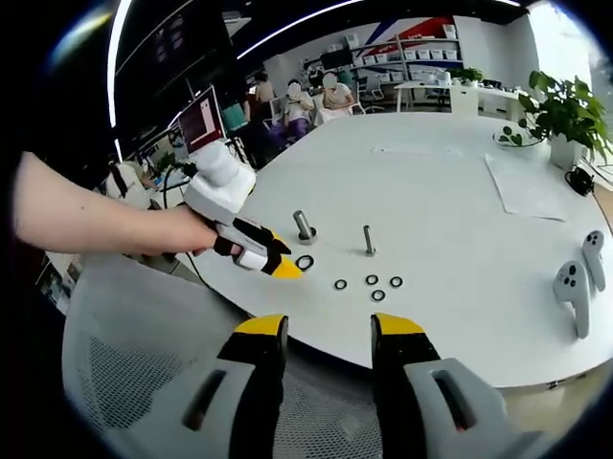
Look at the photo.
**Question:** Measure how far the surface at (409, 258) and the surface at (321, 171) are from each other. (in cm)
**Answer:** 41.5 centimeters

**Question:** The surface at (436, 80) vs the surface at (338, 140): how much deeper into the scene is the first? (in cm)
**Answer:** 129.0 centimeters

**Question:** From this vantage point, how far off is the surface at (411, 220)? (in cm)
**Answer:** 35.3 centimeters

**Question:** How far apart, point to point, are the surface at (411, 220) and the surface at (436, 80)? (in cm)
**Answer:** 325.3 centimeters

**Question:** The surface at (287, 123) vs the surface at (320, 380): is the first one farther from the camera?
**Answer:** Yes

